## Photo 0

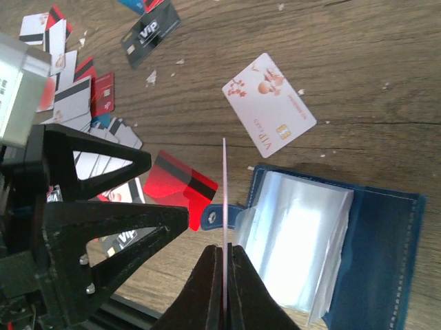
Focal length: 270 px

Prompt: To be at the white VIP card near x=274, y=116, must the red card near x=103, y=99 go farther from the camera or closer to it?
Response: closer

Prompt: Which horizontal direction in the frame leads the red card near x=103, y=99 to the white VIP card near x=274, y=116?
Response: right

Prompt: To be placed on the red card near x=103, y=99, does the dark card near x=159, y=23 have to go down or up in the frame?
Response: down

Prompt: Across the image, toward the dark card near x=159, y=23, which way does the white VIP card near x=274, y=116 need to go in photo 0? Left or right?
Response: left

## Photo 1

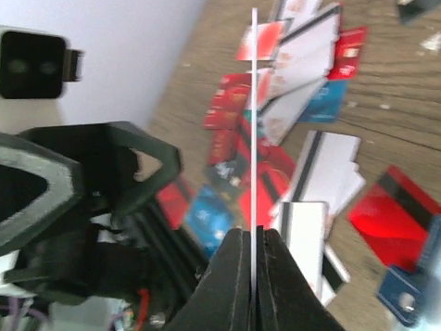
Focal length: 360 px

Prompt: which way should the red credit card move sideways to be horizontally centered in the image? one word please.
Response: left

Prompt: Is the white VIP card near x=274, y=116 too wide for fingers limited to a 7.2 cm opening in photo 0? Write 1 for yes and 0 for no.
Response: 0

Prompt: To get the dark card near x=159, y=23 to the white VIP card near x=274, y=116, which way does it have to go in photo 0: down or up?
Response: down

